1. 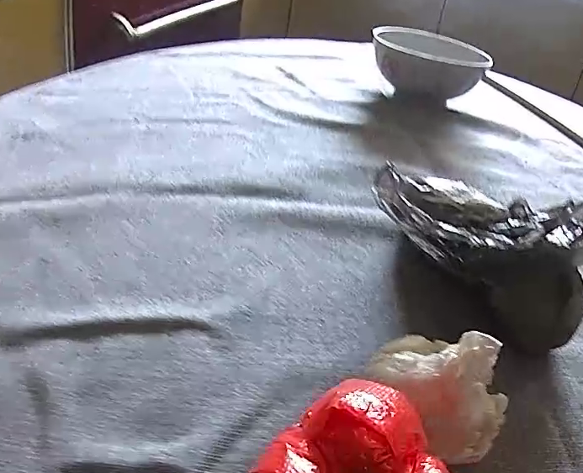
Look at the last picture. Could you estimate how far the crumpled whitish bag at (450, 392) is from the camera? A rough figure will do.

15 cm

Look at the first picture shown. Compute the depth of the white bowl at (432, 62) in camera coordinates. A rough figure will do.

44 cm

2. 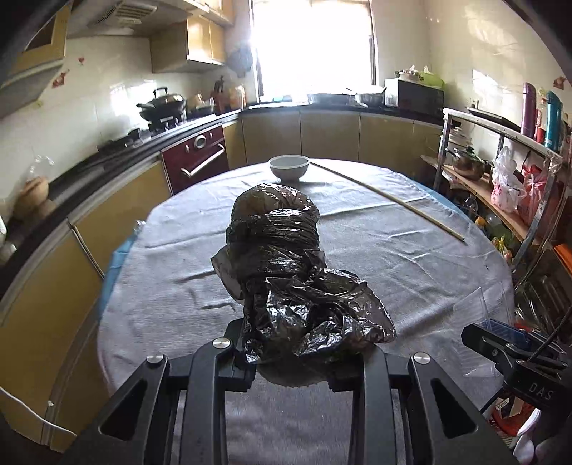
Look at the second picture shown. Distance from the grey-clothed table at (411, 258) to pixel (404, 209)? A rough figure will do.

18 cm

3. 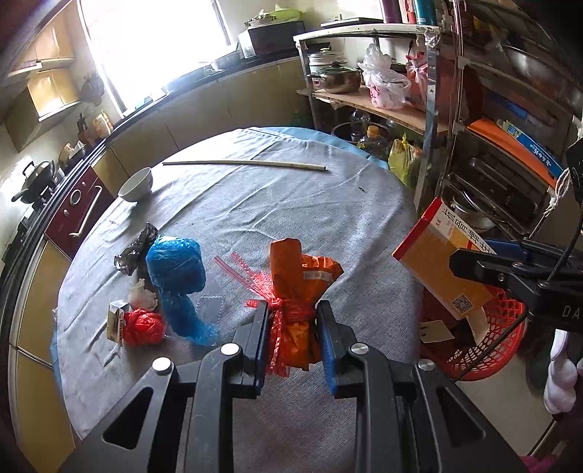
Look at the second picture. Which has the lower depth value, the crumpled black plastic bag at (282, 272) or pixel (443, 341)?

The crumpled black plastic bag at (282, 272)

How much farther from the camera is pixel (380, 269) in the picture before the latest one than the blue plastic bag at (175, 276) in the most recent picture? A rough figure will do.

13 cm

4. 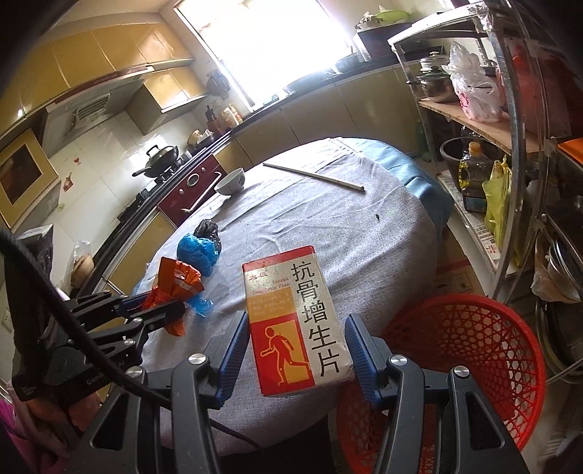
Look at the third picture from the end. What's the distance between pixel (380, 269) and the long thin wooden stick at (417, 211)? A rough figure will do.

24 cm

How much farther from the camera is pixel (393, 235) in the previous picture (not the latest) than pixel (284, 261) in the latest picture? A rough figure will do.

13 cm

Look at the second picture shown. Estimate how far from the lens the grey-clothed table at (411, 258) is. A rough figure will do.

34 cm

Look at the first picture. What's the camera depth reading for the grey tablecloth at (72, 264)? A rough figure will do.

25 cm

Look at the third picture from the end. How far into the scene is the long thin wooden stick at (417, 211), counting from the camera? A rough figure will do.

45 cm

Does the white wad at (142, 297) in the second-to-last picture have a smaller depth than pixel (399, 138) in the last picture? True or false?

True

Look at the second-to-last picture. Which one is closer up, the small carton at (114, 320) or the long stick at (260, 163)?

The small carton

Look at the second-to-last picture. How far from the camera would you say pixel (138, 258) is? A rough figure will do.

28 cm

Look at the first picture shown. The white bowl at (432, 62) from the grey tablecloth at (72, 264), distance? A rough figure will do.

34 cm

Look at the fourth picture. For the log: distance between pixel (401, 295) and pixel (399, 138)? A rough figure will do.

153 cm

